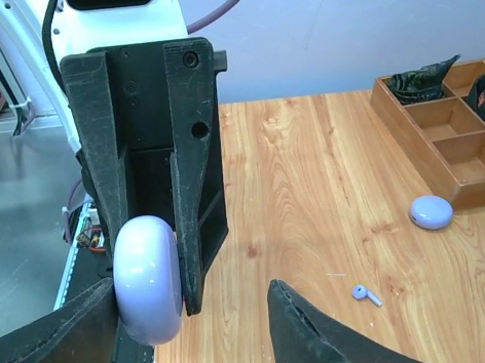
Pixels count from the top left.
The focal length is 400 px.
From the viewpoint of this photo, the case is 13.5 centimeters away.
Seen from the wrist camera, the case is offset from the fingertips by 1.4 centimeters to the left.
